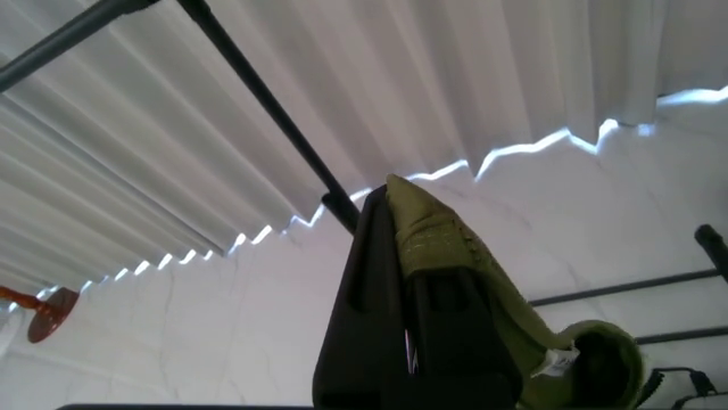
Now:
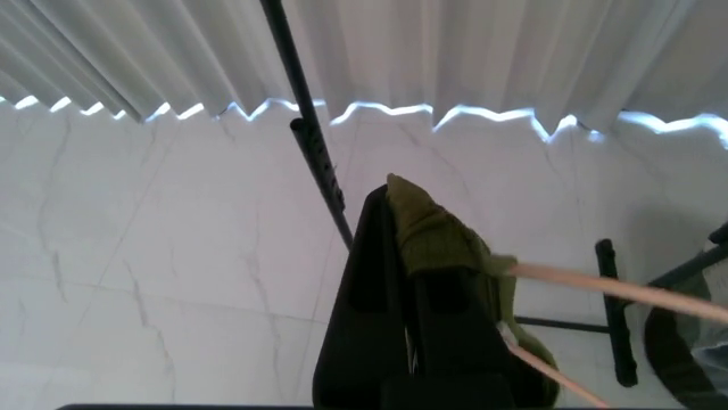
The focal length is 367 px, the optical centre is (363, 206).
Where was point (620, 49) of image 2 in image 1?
[621, 44]
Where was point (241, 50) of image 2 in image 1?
[288, 170]
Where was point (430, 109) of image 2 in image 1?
[466, 163]
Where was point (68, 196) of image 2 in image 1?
[179, 336]
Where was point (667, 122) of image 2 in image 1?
[718, 89]
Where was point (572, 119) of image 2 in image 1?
[611, 122]
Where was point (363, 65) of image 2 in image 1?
[391, 146]
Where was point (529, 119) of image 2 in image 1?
[567, 138]
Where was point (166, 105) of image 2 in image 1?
[242, 235]
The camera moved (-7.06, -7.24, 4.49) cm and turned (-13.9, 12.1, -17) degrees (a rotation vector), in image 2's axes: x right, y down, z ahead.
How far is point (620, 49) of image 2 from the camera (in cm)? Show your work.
Same point in image 1: (621, 44)
Lens distortion: small
With the camera's turn undone = (621, 44) rotated by (13.9, -12.1, 17) degrees = (587, 31)
Disparity in x = 587 - 620 = -33 px
Pixels from centre = 587 - 363 = 224 px
Depth = (focal length * move right - pixels from centre * move ahead) / disparity = (367 * (-7.06) - 224 * 4.49) / (-33) = (-2591.02 - 1005.76) / (-33) = -3596.78 / (-33) = 109.0 cm
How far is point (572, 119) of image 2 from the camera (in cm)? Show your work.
Same point in image 1: (611, 122)
Lens distortion: small
With the camera's turn undone = (611, 122) rotated by (13.9, -12.1, 17) degrees = (547, 102)
Disparity in x = 547 - 572 = -25 px
Pixels from centre = 547 - 363 = 184 px
Depth = (focal length * move right - pixels from centre * move ahead) / disparity = (367 * (-7.06) - 184 * 4.49) / (-25) = (-2591.02 - 826.16) / (-25) = -3417.18 / (-25) = 136.7 cm
